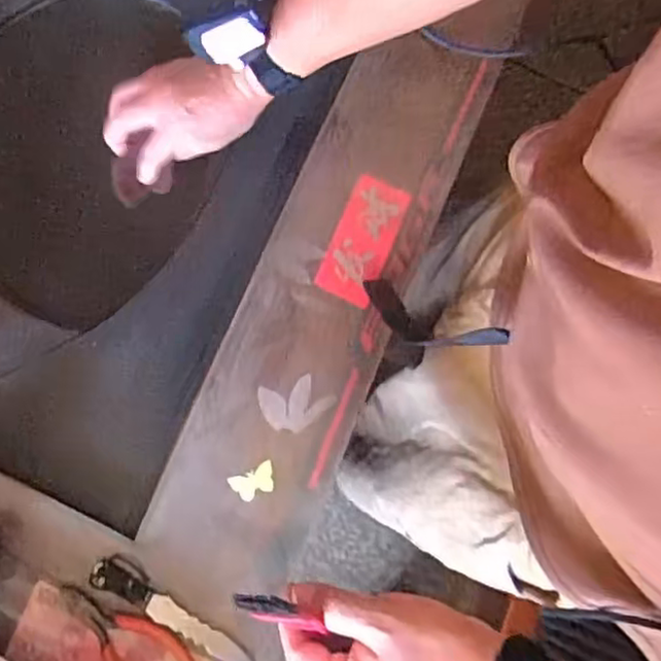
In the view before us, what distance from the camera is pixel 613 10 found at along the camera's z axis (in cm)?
60.6

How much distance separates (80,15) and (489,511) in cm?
55.1

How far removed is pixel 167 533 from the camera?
520mm

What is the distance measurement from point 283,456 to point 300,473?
0.057 feet

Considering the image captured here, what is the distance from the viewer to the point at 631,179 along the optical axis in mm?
297

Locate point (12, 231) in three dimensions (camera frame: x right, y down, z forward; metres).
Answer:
(-0.283, -0.086, 0.536)

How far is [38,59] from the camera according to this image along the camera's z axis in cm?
55.6

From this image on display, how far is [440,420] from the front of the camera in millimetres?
644

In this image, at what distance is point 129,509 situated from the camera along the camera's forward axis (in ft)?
1.71

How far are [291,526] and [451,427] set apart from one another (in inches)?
6.42

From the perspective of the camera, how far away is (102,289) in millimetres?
550

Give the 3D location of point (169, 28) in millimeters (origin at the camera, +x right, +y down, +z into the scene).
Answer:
(-155, -289, 585)

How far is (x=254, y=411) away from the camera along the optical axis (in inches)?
21.55

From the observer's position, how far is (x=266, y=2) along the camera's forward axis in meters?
0.43

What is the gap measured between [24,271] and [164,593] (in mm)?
277

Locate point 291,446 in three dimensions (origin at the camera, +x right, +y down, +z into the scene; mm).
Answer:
(-40, 86, 551)

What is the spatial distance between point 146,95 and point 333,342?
0.821 ft
